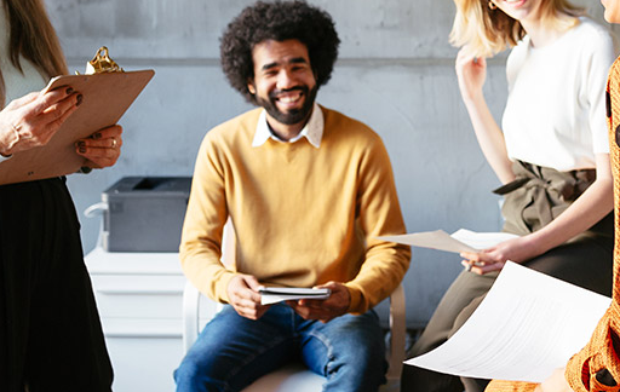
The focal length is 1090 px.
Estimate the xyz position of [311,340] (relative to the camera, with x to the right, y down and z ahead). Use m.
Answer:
(0.00, 0.39, 2.96)

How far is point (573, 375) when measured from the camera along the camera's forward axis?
66.2 inches

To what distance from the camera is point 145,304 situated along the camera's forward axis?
3349 mm

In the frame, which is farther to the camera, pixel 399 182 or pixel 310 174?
pixel 399 182

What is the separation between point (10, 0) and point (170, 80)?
1700 millimetres

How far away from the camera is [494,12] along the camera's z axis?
126 inches

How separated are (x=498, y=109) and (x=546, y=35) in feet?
3.13

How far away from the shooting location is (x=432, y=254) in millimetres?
4015

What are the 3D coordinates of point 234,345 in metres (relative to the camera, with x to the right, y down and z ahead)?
(-0.20, 0.40, 2.91)

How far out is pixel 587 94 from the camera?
112 inches

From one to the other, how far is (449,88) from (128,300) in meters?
1.42

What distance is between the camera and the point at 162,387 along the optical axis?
3339mm

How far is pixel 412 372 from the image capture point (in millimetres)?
2874

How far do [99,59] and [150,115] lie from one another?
1846 millimetres

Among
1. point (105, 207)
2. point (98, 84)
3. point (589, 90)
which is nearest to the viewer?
point (98, 84)

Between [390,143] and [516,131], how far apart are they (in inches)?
41.1

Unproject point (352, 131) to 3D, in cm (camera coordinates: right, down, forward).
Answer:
(12, -19, 316)

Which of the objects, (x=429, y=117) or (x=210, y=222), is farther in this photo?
(x=429, y=117)

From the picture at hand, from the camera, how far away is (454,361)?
1.91m

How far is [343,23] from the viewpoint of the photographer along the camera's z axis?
155 inches

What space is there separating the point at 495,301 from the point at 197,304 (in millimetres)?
1279

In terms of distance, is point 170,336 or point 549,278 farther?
point 170,336

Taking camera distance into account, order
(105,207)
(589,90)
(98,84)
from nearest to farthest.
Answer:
(98,84), (589,90), (105,207)
